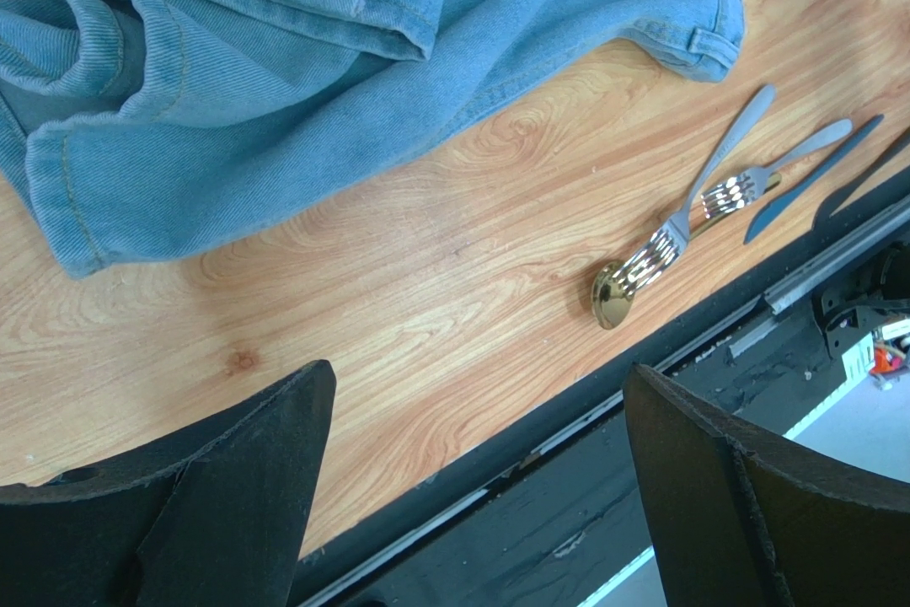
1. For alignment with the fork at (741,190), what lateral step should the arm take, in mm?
187 right
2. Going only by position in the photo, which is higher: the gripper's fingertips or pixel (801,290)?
pixel (801,290)
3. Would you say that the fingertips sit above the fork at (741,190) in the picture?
no
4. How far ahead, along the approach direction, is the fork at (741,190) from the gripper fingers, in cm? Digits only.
23.9
